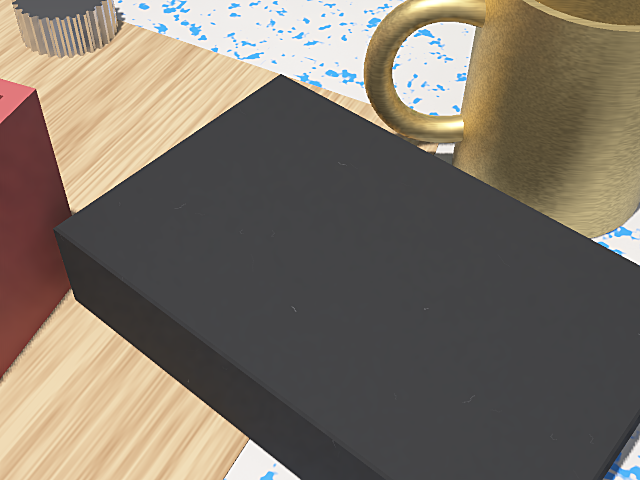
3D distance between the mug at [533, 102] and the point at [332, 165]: 6.6 centimetres
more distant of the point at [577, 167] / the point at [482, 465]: The point at [577, 167]
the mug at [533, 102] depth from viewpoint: 26.2 centimetres
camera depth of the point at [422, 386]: 21.5 centimetres
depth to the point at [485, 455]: 20.2 centimetres
